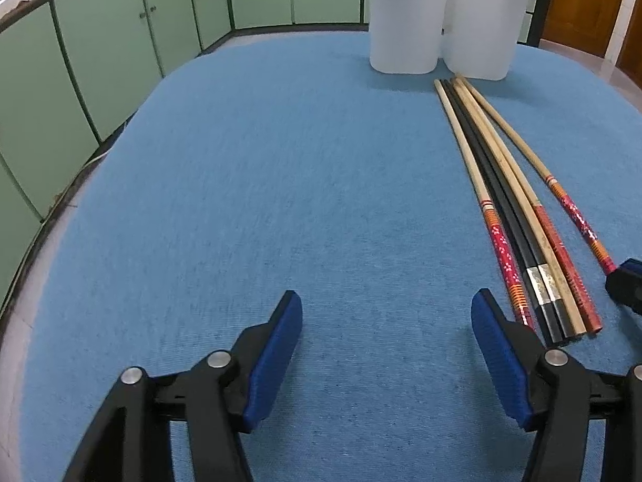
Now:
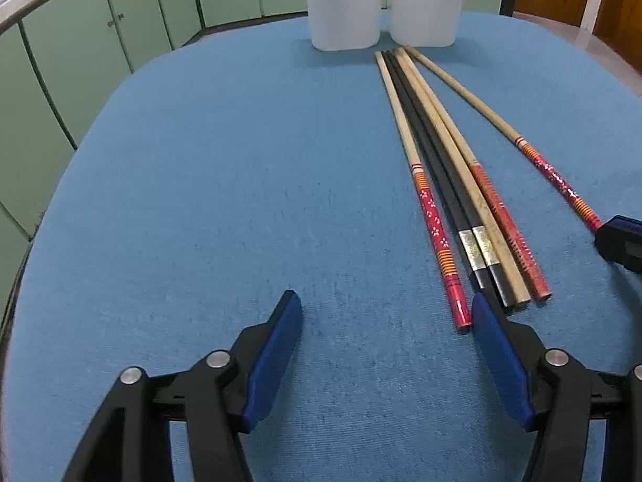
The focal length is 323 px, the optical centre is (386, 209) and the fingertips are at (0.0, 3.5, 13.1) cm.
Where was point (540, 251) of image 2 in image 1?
[591, 289]
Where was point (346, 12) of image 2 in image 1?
[409, 36]
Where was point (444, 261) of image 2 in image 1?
[514, 294]
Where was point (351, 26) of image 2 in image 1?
[412, 51]
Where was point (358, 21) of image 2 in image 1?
[419, 47]
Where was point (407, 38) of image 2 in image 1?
[462, 68]
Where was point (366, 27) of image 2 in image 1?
[426, 53]
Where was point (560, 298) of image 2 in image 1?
[606, 331]
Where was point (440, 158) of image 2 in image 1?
[507, 196]
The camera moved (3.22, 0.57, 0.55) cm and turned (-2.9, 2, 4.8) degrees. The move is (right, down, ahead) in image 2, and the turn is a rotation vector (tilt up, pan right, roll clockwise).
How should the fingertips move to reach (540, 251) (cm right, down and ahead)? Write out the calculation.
Match in image 1: (591, 289)
Lens distortion: too large to triangulate
Depth ≈ 13.8 cm
Right of the camera ≈ 7.2 cm
Down from the camera ≈ 2.0 cm
From the fingertips = (right, down, depth) - fingertips = (7.2, 2.0, 13.8) - (0.0, 3.5, 13.1) = (7.2, -1.5, 0.7) cm
If I closed now, would that point be between the fingertips? no
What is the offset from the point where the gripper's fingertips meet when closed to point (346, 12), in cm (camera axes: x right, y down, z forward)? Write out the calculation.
Match in image 1: (409, 36)
Lens distortion: too large to triangulate
Depth ≈ 23.6 cm
Right of the camera ≈ -3.4 cm
Down from the camera ≈ -16.7 cm
From the fingertips = (right, down, depth) - fingertips = (-3.4, -16.7, 23.6) - (0.0, 3.5, 13.1) = (-3.4, -20.2, 10.5) cm
If I closed now, would that point be between the fingertips? no
